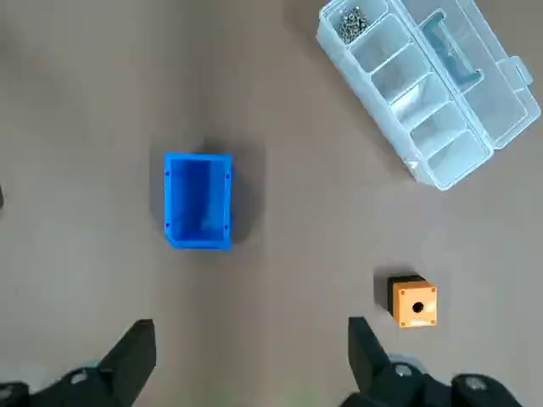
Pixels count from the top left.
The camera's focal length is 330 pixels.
1. how long the blue storage box at 197,178 in real life
0.174 m
2. How wide do my fingers need to spread to hold the blue storage box at 197,178?
0.111 m
3. Give me the range from the camera to the blue storage box at 197,178.
0.632 m
